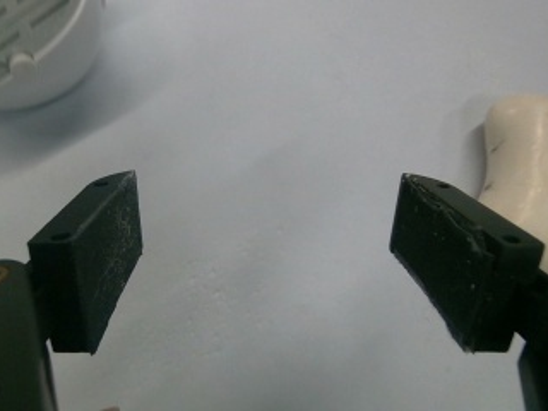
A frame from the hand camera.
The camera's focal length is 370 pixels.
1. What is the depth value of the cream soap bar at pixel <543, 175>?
174 millimeters
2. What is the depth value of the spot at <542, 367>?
71 millimeters
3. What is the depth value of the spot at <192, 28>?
211 millimeters
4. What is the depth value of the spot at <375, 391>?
161 millimeters
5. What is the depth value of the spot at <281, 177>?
188 millimeters
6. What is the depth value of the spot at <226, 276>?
168 millimeters
